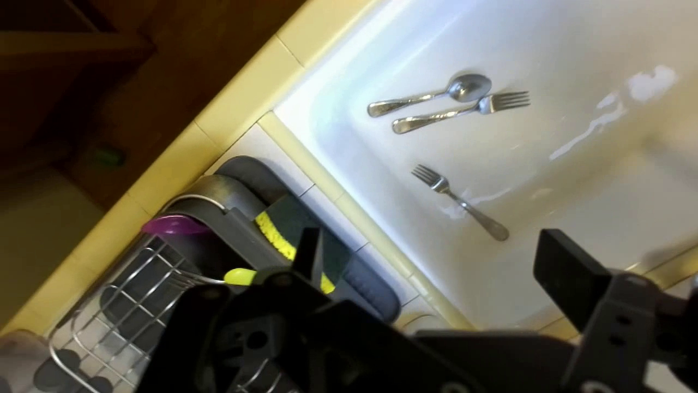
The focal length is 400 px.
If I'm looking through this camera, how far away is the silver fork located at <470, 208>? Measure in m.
0.693m

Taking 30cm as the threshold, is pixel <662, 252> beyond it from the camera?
Yes

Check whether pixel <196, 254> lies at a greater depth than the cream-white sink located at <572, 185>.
No

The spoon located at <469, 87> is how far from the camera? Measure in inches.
24.1in

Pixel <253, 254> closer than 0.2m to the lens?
No

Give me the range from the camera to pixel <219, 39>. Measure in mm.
1349mm

